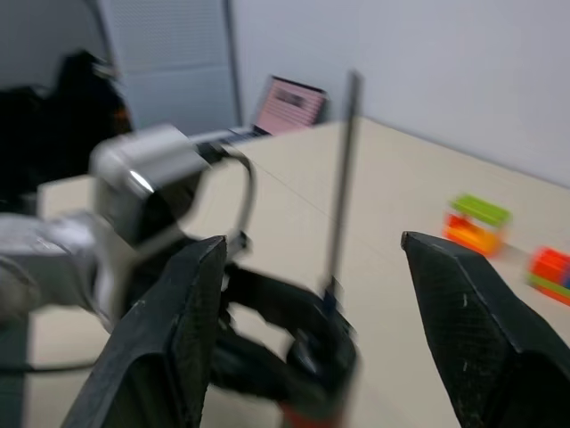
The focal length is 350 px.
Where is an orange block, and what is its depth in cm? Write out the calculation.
Pixel: (549, 265)
Edge pixels: (545, 278), (556, 251)
Size in pixels = √((556 - 545)² + (278 - 251)²) = 29 px
Physical size ≈ 3.2 cm
Distance from the camera = focal length · physical size / size in pixels = 350 · 3.2 / 29 = 38.6 cm
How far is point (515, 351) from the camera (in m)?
0.057
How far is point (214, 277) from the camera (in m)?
0.086
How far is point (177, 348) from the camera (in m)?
0.062
